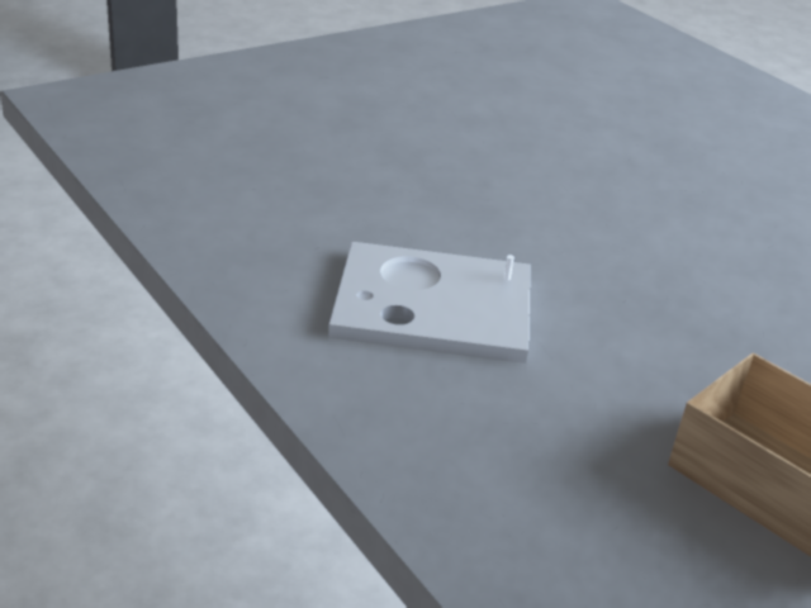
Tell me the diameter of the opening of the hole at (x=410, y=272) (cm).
5 cm
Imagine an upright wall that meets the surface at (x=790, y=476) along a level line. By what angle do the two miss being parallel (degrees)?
0°
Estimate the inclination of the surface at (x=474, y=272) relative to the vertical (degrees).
90°
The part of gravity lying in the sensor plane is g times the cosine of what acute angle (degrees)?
35°
